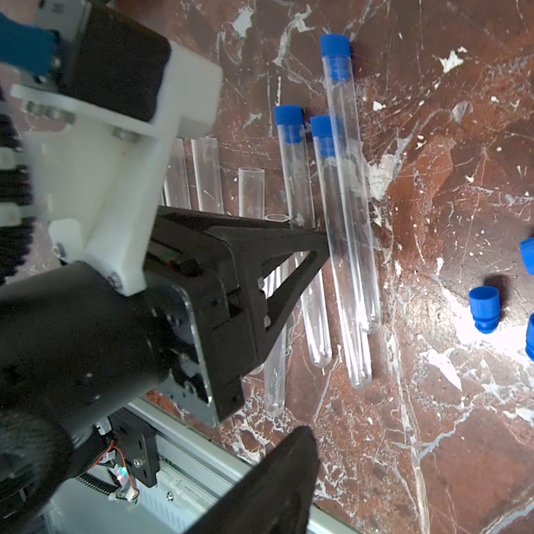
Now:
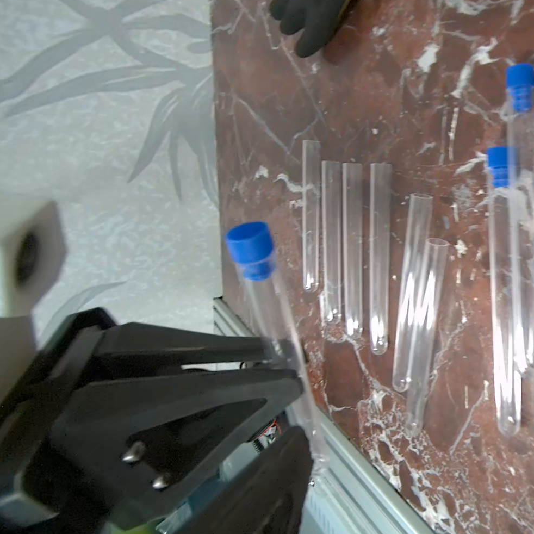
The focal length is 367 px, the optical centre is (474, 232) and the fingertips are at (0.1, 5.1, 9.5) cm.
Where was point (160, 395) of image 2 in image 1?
out of view
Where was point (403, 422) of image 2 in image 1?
[263, 405]
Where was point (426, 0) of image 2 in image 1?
out of view
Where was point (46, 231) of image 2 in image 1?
out of view
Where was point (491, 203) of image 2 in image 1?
[323, 173]
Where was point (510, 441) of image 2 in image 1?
[366, 395]
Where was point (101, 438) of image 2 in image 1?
out of view
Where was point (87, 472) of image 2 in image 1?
out of view
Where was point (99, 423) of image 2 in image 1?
out of view
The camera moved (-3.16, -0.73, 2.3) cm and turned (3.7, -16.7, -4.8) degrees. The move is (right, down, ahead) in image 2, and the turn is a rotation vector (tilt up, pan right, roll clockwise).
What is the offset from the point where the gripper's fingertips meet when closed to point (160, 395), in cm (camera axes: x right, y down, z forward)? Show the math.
In image 1: out of view, so can't triangulate
Depth by eye ~ 14.8 cm
Right of the camera ~ -12.7 cm
Down from the camera ~ 6.1 cm
From the fingertips = (right, down, depth) - fingertips = (-12.7, 6.1, 14.8) - (0.1, 5.1, 9.5) = (-12.8, 1.0, 5.3) cm
Between the fingers? no
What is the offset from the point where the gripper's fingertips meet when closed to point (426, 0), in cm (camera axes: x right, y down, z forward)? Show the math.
In image 1: out of view, so can't triangulate
Depth by eye ~ 25.1 cm
Right of the camera ~ -3.3 cm
Down from the camera ~ -14.8 cm
From the fingertips = (right, down, depth) - fingertips = (-3.3, -14.8, 25.1) - (0.1, 5.1, 9.5) = (-3.4, -19.9, 15.6) cm
Between the fingers? no
